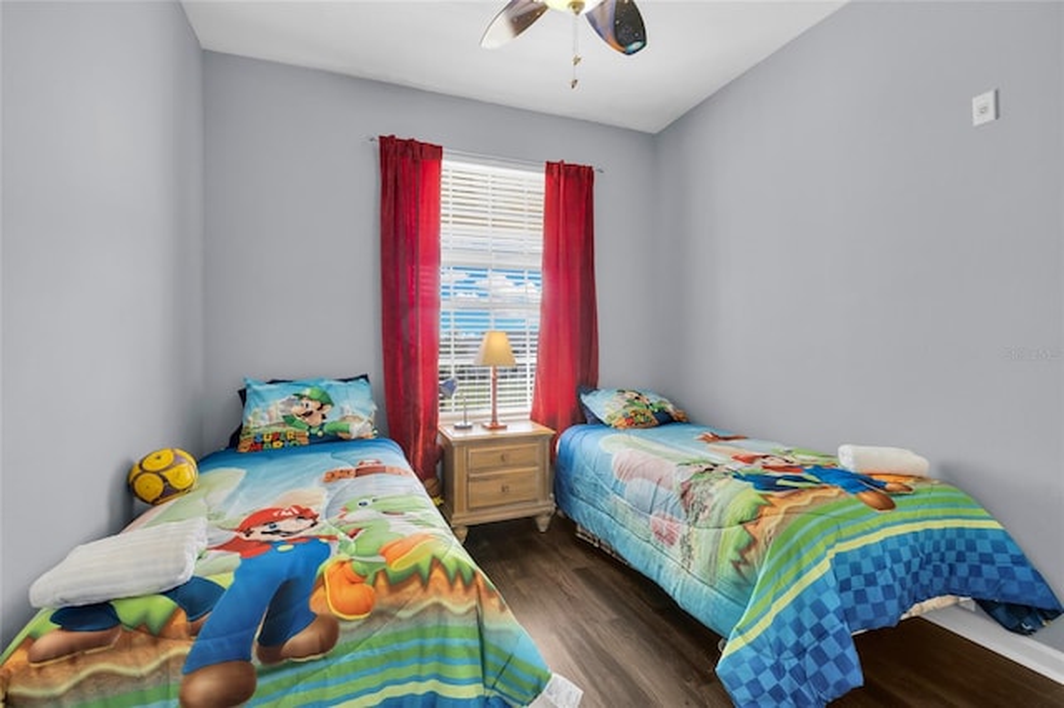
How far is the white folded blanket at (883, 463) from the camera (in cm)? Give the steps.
Edges: (837, 458), (930, 464)
True size ≈ 38.2 cm
Size in the image = sqrt((930 - 837)^2 + (464 - 458)^2) = 93 px
Focal length ≈ 480 px
Distance = focal length * true size / size in the image = 480 * 38.2 / 93 = 197.2 cm
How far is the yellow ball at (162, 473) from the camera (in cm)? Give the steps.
Edges: (129, 489), (196, 460)
True size ≈ 25.8 cm
Size in the image = sqrt((196 - 129)^2 + (489 - 460)^2) = 73 px
Distance = focal length * true size / size in the image = 480 * 25.8 / 73 = 169.6 cm
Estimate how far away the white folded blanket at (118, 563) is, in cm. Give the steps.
Edges: (29, 587), (203, 550)
True size ≈ 38.6 cm
Size in the image = sqrt((203 - 29)^2 + (587 - 550)^2) = 178 px
Distance = focal length * true size / size in the image = 480 * 38.6 / 178 = 104.1 cm
